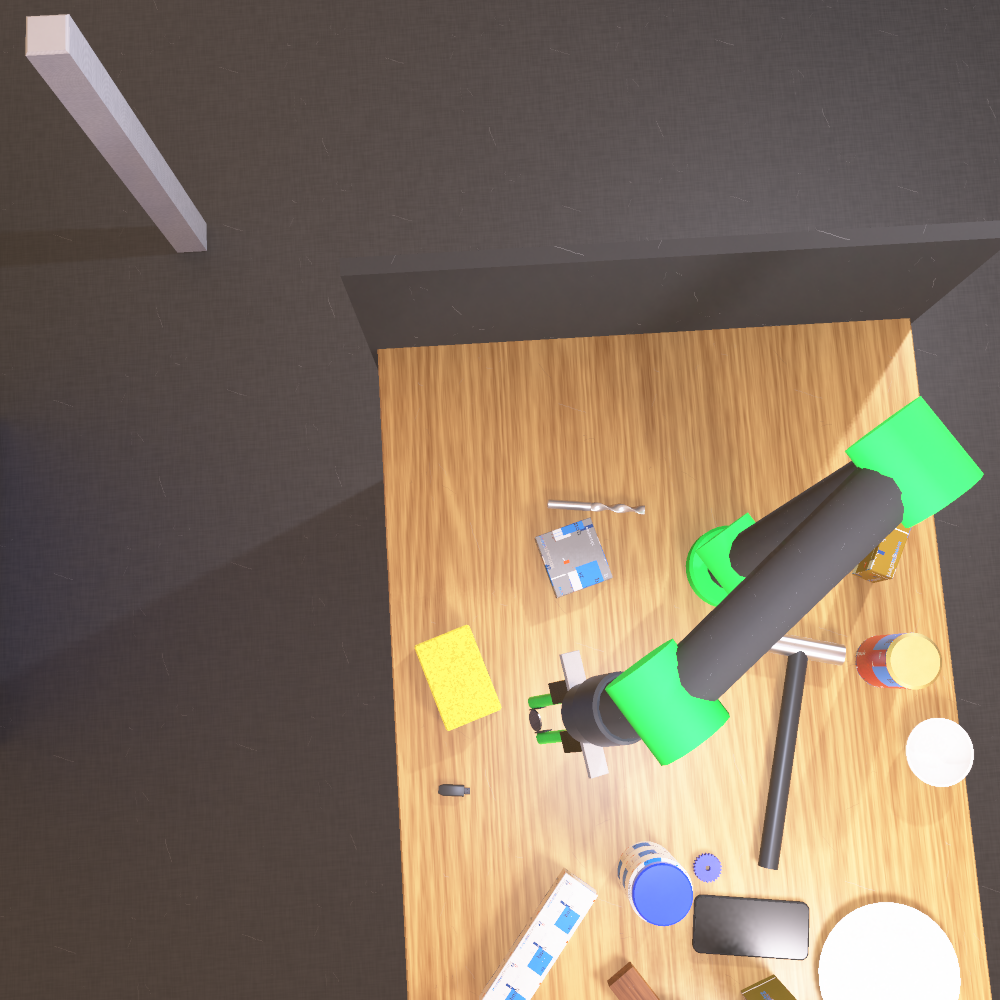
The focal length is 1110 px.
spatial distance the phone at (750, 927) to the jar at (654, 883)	0.21 meters
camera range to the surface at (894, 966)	1.36 meters
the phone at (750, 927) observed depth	1.37 meters
